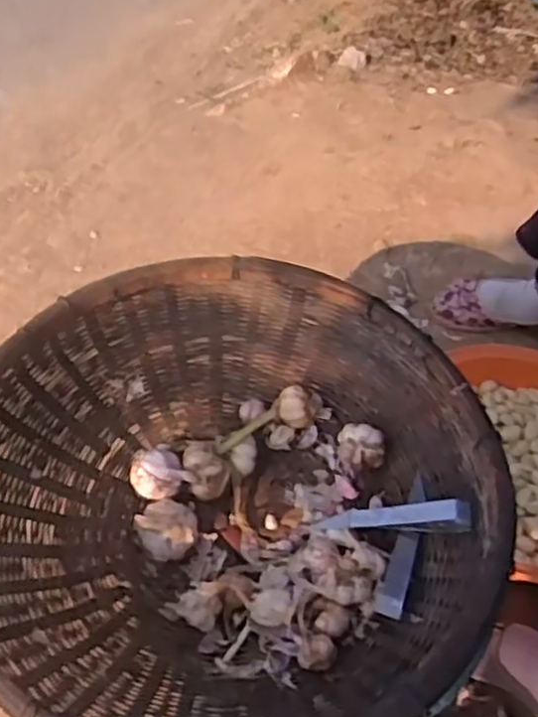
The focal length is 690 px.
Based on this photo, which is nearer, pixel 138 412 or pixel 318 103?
pixel 138 412

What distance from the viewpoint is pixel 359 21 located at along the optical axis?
5.581 ft

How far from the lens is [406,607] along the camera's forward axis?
0.541 metres

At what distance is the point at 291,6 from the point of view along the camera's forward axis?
78.03 inches

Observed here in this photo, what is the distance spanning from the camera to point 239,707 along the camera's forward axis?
0.498 meters

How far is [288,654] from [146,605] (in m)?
0.124

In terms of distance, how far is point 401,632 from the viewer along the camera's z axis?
53.1cm

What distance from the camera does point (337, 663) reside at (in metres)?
0.526

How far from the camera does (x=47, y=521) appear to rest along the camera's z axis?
0.593m

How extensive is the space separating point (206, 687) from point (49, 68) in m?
1.812

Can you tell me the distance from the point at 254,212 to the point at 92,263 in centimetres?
33.6

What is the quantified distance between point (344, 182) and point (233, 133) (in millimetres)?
362

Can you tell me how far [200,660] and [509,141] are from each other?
3.518ft

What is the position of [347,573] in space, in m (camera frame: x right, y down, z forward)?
(0.060, 0.165, 0.540)

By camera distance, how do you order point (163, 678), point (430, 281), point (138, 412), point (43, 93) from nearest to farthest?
point (163, 678), point (138, 412), point (430, 281), point (43, 93)

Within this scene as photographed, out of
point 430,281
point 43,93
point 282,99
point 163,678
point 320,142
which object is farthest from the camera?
point 43,93

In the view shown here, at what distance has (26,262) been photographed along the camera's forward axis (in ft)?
4.502

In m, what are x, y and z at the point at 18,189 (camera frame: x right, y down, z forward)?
(-0.583, -0.394, 1.586)

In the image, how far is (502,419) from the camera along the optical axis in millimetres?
894

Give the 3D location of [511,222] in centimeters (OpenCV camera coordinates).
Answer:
(40.0, -22.4, 115.6)

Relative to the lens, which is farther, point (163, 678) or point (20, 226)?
point (20, 226)

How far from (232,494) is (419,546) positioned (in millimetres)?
170

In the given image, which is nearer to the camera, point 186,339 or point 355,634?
point 355,634
